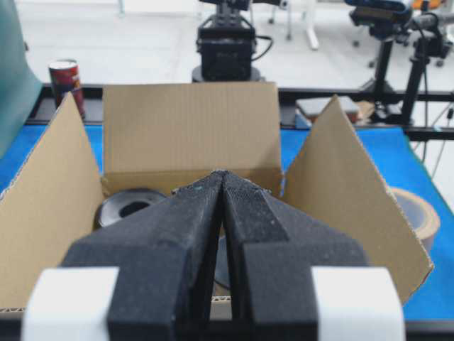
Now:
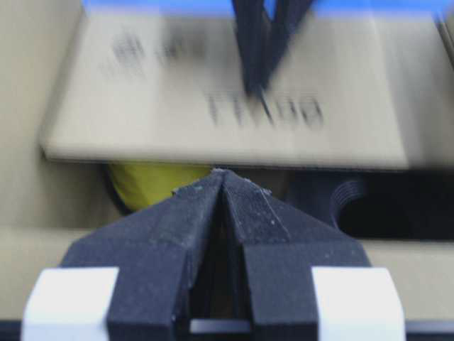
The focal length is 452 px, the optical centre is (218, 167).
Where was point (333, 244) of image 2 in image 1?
on the gripper
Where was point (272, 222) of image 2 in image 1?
on the gripper
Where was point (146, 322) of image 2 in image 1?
on the gripper
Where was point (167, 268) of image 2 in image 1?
on the gripper
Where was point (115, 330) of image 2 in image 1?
on the gripper
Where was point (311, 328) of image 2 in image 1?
on the gripper
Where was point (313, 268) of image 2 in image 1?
on the gripper
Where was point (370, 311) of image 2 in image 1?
on the gripper
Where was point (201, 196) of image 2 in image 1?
on the gripper
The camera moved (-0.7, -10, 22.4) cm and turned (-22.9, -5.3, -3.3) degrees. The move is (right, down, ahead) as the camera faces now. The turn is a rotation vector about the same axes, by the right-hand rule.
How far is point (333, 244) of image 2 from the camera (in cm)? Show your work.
In image 1: it moves with the camera, so can't triangulate
Depth by eye ≈ 7.7 cm
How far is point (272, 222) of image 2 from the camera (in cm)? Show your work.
In image 1: it moves with the camera, so can't triangulate
Depth by eye ≈ 9.2 cm
